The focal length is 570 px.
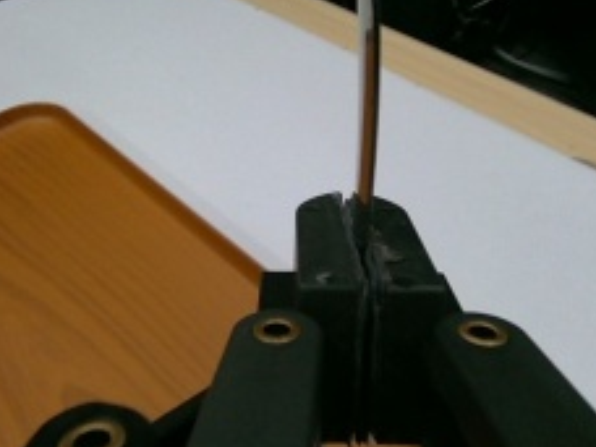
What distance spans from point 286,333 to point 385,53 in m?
0.523

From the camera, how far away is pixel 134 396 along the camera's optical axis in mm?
284

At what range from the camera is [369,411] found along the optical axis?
82 millimetres

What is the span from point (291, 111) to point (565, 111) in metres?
0.245

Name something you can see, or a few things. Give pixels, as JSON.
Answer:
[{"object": "slim spoon", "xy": [367, 79]}]

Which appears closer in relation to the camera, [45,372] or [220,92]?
[45,372]

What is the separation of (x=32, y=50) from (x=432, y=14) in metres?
1.195

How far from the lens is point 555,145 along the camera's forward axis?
1.520 feet

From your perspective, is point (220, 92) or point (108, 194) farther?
point (220, 92)

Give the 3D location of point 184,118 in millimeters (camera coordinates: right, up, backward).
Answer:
(-90, 83, -444)

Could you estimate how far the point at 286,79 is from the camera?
1.593 ft

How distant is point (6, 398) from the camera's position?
0.923ft

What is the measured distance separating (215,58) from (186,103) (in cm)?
7.1

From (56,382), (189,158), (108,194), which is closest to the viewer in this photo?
(56,382)

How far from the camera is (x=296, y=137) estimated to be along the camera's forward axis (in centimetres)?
43.1

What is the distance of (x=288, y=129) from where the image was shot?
1.436 feet

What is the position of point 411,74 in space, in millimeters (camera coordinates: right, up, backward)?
(107, 140, -530)

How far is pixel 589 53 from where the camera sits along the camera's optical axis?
147.2 centimetres
